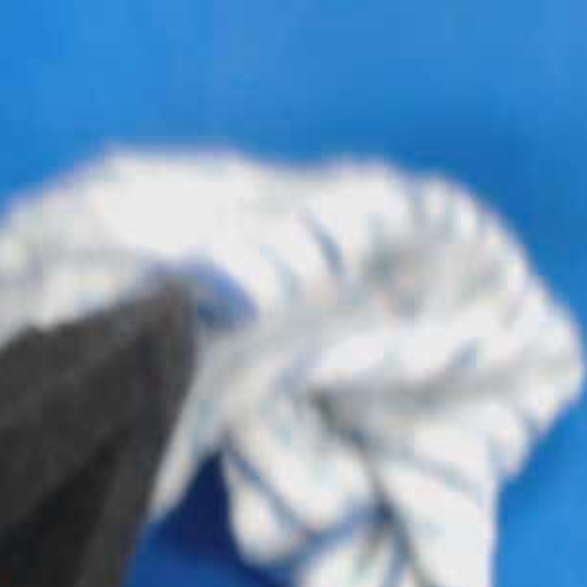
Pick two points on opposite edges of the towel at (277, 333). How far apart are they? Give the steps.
True size: about 14.2 cm
Endpoints: (39, 188), (512, 477)
Size in the image = sqrt((512 - 39)^2 + (477 - 188)^2) = 554 px
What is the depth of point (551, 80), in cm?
41.7
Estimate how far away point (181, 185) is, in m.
0.313
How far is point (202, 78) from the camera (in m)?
0.415
